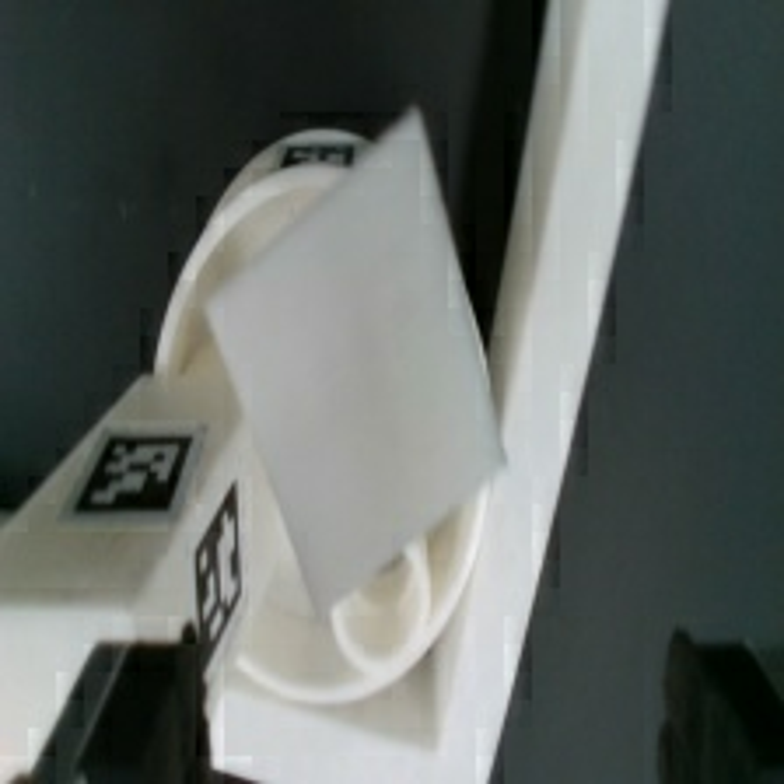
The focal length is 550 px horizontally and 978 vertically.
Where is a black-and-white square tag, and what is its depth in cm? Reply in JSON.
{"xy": [145, 474], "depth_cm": 12.5}
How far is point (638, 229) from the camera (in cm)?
18.4
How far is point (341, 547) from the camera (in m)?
0.089
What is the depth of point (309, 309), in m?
0.081
